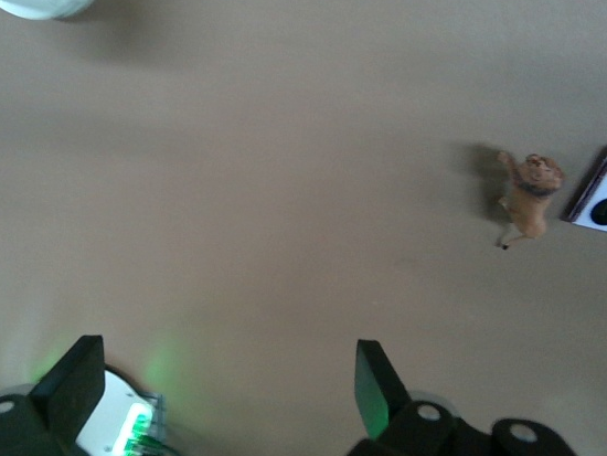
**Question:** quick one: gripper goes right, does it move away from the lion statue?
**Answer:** No.

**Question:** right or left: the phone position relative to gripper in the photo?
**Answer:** Right.

